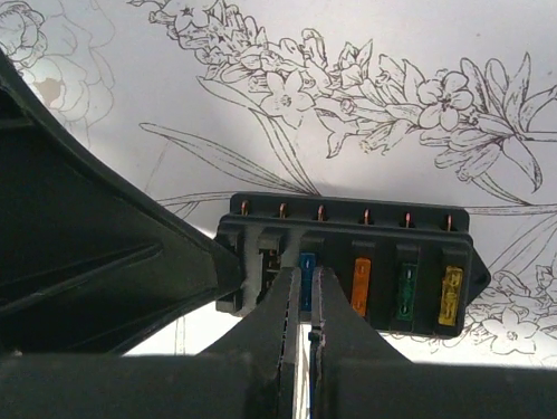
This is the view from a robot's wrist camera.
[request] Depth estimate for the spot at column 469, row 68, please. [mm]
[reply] The spot at column 469, row 68 appears at a camera distance of 162 millimetres.
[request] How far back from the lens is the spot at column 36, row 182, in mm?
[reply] The spot at column 36, row 182 lies at roughly 110 millimetres from the camera.
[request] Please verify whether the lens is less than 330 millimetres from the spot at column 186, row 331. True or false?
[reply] true
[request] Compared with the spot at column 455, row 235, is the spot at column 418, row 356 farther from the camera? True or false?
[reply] true
